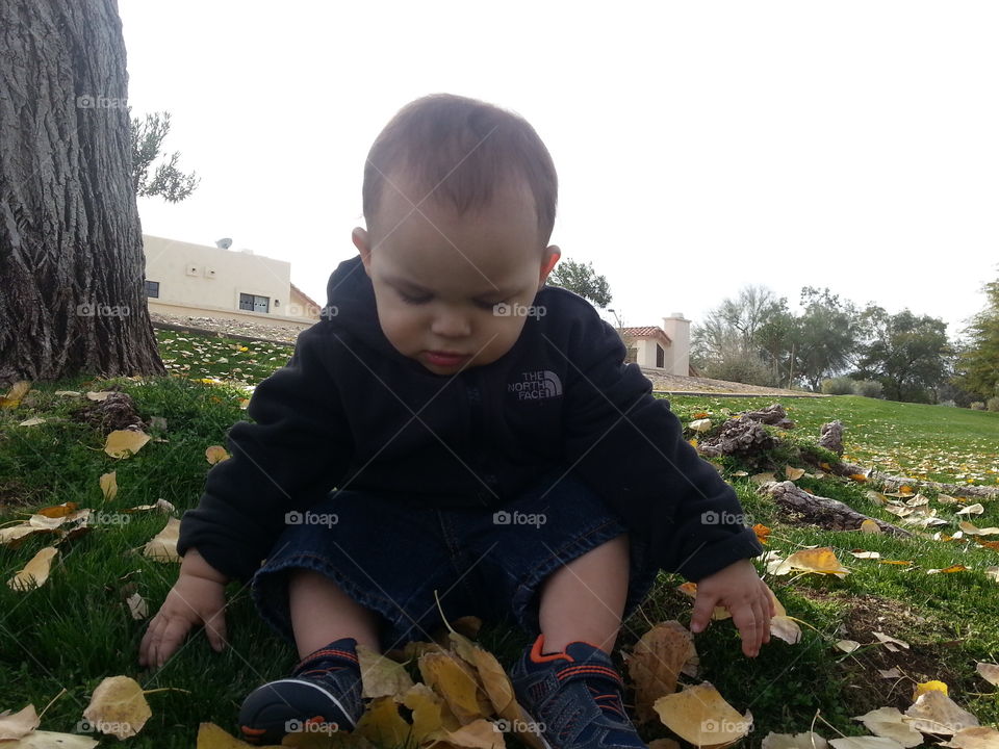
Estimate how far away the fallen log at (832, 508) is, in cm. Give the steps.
Edges: (766, 481), (901, 536)
Actual size ≈ 20.9 cm
Size in pixels = √((901 − 766)² + (536 − 481)²) = 146 px
Focal length ≈ 740 px
Distance from the camera = focal length × actual size / size in pixels = 740 × 20.9 / 146 = 105.9 cm
